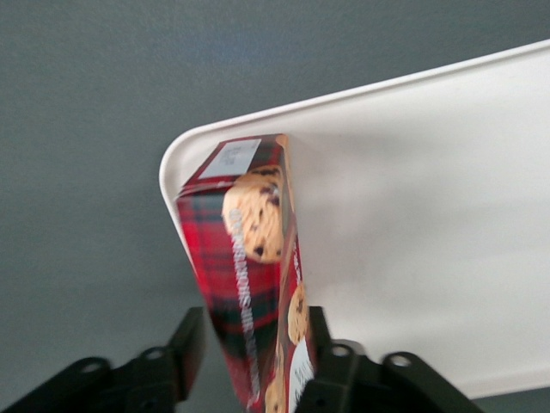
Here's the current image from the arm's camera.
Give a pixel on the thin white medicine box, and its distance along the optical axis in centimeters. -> I don't see any thin white medicine box in this image.
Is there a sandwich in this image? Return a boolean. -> false
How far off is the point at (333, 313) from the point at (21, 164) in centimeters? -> 21.9 cm
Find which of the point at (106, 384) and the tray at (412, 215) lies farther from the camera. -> the tray at (412, 215)
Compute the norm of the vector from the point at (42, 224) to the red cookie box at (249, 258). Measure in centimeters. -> 17.8 cm
